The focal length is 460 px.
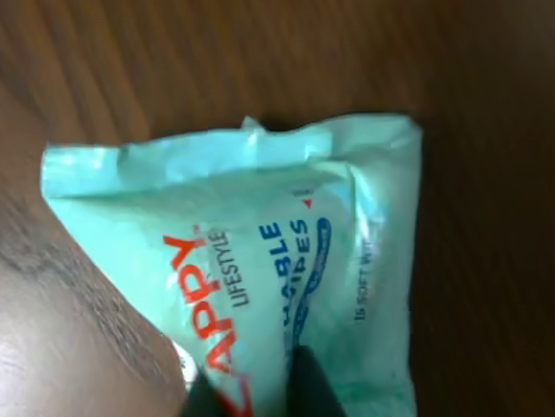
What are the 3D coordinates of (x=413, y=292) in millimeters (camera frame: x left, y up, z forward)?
(-35, -22, 123)

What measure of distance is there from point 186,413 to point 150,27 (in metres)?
0.092

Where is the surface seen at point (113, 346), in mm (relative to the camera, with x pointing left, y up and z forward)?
(40, -34, 111)

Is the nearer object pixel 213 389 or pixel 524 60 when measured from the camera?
pixel 213 389

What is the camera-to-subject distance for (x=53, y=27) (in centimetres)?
11.3

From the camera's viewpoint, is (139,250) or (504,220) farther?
(504,220)

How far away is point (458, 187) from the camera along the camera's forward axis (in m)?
0.127

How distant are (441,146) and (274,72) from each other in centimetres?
4.9

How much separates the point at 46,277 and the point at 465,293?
10.8cm

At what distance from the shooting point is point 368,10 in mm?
126

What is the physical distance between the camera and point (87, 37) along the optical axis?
0.114m

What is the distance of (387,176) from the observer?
104 mm

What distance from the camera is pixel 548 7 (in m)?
0.134

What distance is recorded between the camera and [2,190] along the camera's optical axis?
10.9cm

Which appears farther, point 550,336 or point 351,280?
point 550,336

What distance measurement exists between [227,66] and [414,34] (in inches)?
2.01

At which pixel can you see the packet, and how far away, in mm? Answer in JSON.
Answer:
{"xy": [267, 277], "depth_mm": 87}

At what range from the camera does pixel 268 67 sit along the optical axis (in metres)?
0.121
